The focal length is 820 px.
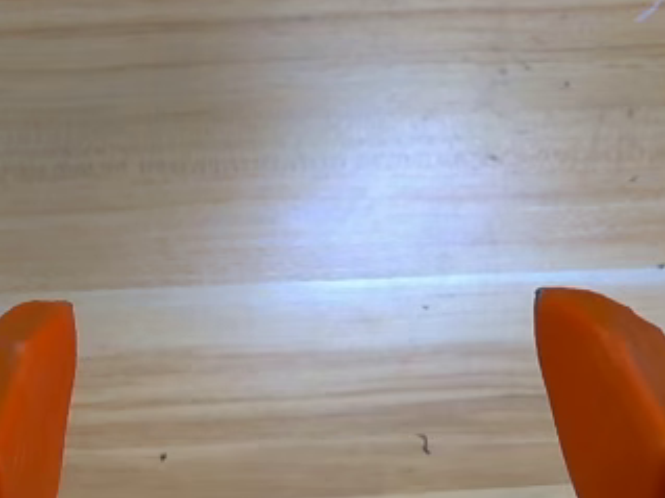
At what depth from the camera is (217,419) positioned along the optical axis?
31.7 cm

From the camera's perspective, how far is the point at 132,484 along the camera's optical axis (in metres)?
0.318

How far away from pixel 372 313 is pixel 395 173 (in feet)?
0.177

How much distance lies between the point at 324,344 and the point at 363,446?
0.047 meters

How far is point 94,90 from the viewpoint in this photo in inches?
11.11

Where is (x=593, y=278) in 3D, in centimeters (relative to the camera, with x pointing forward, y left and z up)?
(32.5, -9.9, -1.2)

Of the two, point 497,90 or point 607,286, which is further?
point 607,286

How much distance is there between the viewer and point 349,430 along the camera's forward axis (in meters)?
0.326

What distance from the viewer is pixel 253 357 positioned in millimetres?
313

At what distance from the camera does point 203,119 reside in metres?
0.290

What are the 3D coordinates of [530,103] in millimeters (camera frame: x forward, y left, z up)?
(305, -71, 52)

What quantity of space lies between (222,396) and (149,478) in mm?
45

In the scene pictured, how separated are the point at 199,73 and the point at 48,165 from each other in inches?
2.46

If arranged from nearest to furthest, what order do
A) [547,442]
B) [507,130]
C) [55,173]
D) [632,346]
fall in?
1. [632,346]
2. [55,173]
3. [507,130]
4. [547,442]

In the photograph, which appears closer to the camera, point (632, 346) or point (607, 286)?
point (632, 346)

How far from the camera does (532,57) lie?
30.2cm

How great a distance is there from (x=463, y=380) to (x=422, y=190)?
78 millimetres

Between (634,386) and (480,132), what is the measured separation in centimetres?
20.6

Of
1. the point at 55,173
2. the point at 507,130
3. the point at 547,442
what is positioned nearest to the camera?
the point at 55,173

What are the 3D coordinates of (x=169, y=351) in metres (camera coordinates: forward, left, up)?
(0.308, 0.062, -0.039)

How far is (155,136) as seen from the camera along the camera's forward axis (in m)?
0.289

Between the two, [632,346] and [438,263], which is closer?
[632,346]

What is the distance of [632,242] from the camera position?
1.062 feet
